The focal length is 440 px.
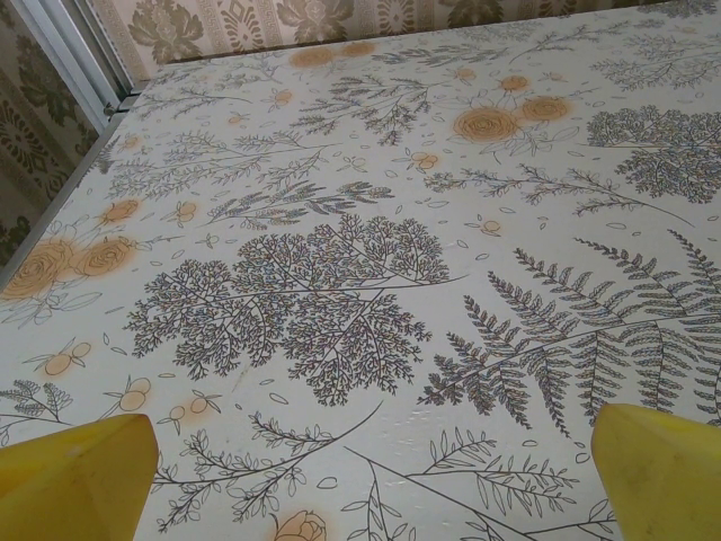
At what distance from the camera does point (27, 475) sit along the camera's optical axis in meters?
0.071

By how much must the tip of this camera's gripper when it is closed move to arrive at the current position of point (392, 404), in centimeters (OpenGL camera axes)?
(0.9, -1.6, -7.4)

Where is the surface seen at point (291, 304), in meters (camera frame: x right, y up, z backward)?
(-0.034, -0.016, -0.205)

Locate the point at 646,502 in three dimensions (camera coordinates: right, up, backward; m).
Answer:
(0.050, -0.041, -0.077)

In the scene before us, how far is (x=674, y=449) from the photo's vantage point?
0.071 meters

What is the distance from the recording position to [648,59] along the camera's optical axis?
309 millimetres

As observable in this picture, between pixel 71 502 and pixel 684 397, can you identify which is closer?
pixel 71 502

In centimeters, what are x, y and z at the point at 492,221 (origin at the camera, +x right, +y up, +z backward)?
(6.5, 2.5, -22.4)

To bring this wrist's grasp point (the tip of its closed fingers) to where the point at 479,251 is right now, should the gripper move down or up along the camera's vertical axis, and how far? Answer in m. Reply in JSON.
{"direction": "up", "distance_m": 0.044}

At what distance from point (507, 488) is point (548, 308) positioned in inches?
3.02

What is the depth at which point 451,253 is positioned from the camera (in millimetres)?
213

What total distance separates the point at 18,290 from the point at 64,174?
195 millimetres

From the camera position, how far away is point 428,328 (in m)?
0.187

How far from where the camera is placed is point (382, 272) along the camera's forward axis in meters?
0.211

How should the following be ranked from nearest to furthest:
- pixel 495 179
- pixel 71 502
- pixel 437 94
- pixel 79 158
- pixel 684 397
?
pixel 71 502 < pixel 684 397 < pixel 495 179 < pixel 437 94 < pixel 79 158

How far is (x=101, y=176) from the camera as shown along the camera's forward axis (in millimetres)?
299

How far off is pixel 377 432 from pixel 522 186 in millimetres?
153

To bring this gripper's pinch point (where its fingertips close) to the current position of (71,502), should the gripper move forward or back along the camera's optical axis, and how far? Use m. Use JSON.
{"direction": "back", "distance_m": 0.024}

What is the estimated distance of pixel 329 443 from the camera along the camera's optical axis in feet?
0.528

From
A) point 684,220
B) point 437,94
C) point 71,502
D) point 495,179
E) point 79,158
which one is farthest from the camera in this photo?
point 79,158

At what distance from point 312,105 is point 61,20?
23.8cm

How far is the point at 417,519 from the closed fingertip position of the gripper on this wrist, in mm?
68

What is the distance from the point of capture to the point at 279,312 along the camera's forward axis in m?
0.203

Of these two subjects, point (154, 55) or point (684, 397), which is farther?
point (154, 55)

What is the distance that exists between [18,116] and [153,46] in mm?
134

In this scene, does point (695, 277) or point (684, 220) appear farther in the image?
point (684, 220)
